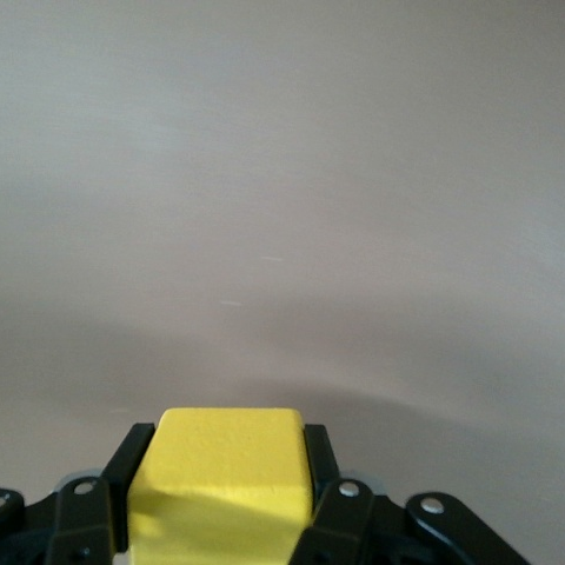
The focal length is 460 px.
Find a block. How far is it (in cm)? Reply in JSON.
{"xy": [220, 493], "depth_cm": 11.5}
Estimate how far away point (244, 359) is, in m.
0.265
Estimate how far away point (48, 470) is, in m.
0.286
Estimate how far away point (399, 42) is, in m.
0.237
